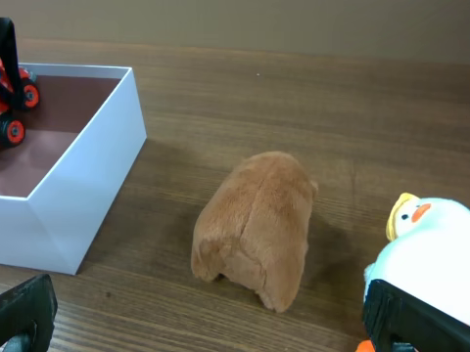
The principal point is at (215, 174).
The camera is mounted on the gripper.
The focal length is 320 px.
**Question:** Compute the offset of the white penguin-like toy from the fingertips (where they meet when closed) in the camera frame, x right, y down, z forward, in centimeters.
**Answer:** (13.1, 1.5, 7.5)

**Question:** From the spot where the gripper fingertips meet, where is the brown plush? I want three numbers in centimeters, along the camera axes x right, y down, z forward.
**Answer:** (2.2, 0.7, 10.1)

